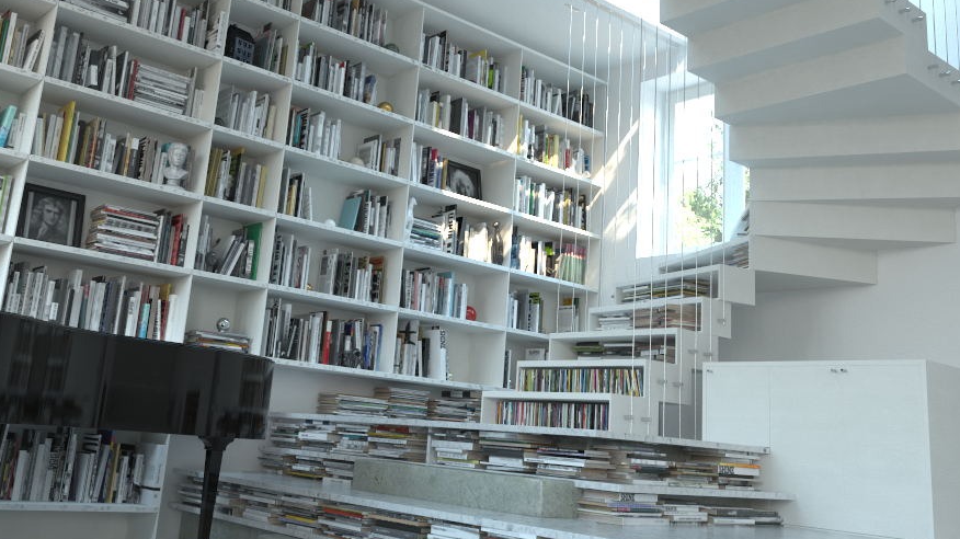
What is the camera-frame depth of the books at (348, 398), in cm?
540.6
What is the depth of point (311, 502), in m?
3.972
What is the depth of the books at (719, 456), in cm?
406.0
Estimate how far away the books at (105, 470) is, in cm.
444.4
